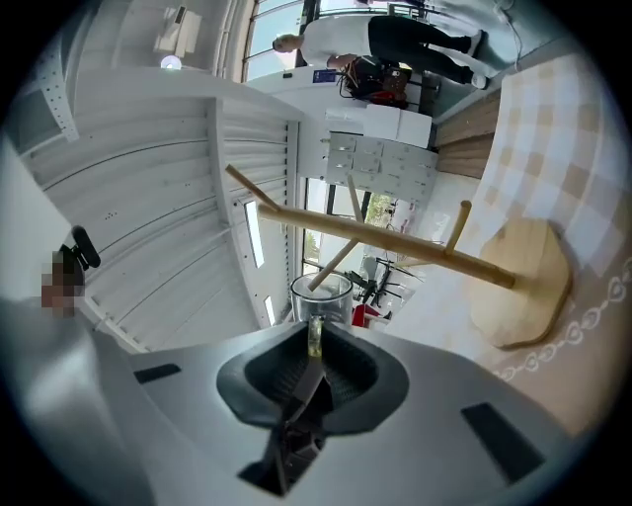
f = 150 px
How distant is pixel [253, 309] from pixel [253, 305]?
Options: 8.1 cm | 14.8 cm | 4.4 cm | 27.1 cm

14.8 cm

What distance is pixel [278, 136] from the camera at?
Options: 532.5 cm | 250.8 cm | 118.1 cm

250.8 cm

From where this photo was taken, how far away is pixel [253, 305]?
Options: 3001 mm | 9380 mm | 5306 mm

3001 mm

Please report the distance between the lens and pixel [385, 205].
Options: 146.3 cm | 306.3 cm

306.3 cm

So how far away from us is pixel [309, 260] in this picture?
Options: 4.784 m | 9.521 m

4.784 m

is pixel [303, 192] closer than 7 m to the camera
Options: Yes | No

Yes

